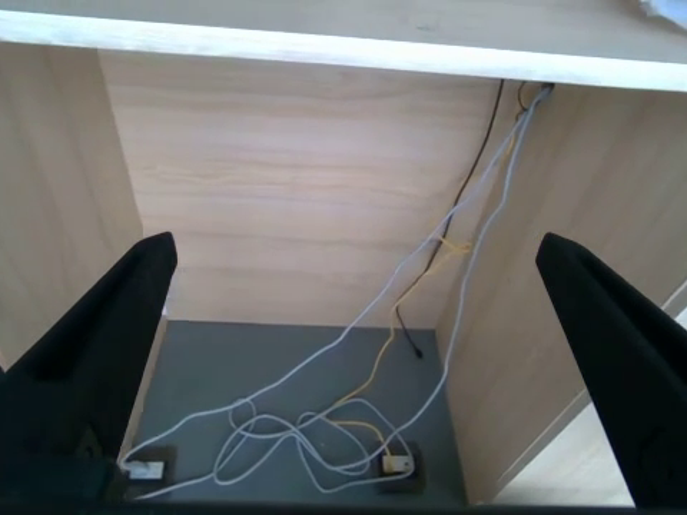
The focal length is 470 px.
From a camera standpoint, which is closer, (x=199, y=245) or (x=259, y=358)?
(x=199, y=245)

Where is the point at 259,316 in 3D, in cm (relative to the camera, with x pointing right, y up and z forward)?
(-21.4, -16.0, 126.8)

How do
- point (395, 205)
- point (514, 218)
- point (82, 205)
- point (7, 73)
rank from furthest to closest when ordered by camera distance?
point (395, 205)
point (514, 218)
point (82, 205)
point (7, 73)

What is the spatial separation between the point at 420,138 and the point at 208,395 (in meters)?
0.748

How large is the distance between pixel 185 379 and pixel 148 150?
0.554 meters

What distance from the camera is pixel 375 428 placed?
1131 mm

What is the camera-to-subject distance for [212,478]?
1.030 meters

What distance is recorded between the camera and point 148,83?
82.1 centimetres

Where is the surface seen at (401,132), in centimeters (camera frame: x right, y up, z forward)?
(10.8, 22.6, 91.0)

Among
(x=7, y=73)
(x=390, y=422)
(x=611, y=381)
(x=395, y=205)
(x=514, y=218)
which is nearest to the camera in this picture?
(x=611, y=381)

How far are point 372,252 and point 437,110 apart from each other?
0.360m

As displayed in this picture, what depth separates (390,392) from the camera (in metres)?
1.191

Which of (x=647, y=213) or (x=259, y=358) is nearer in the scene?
(x=647, y=213)

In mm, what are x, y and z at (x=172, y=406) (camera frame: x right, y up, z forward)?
(-393, -349, 1116)

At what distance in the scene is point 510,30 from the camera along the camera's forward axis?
0.330m

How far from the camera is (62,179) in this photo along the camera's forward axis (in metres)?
0.686

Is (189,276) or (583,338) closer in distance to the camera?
(583,338)

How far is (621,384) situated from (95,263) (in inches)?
32.87

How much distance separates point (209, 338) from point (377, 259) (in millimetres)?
475

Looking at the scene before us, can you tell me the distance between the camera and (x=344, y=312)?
1274mm

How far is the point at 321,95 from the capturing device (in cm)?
85.2

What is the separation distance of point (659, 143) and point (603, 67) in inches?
12.94

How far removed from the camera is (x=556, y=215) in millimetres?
777
